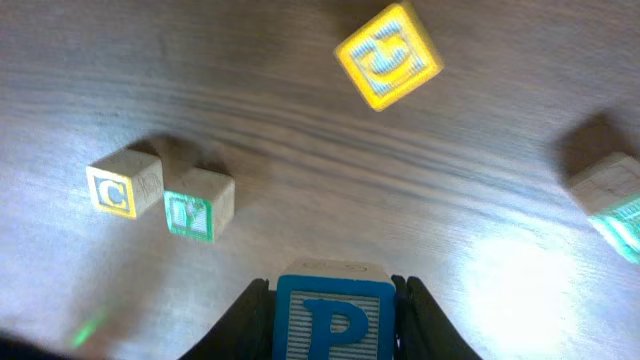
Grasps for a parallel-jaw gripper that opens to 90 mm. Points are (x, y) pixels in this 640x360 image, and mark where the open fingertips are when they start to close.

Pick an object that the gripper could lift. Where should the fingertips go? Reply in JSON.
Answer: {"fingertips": [[170, 172], [247, 208]]}

